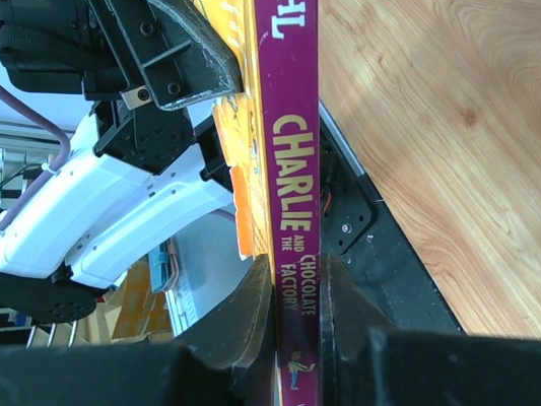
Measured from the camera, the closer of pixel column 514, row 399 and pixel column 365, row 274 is pixel column 514, row 399.
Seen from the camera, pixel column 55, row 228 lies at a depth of 404 mm.
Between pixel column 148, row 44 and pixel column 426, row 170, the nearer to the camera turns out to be pixel column 148, row 44.
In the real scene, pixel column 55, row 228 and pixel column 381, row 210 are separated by 306 mm, point to point.
